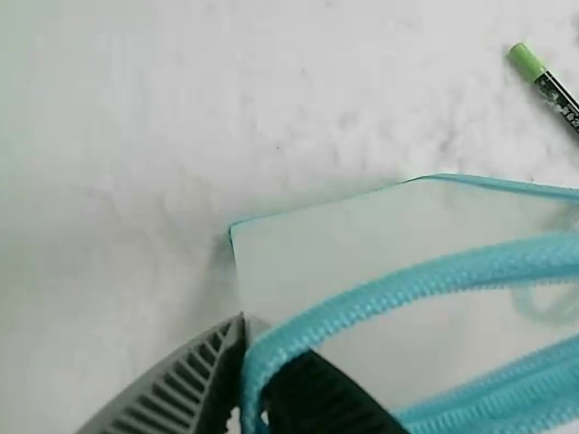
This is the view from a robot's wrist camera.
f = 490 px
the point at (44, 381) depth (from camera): 28.9 centimeters.
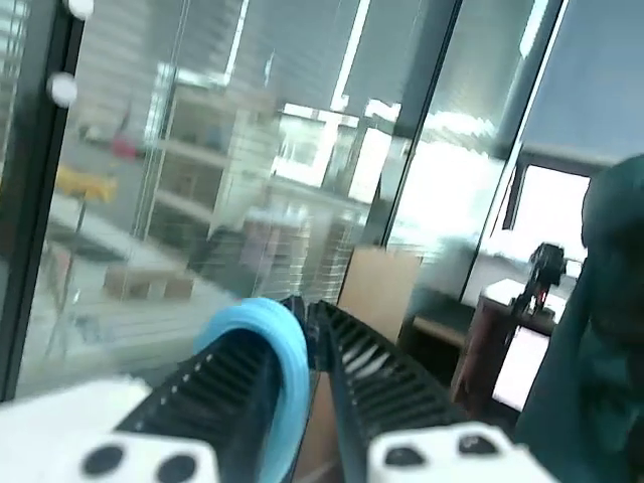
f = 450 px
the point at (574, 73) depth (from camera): 217.3 centimeters.
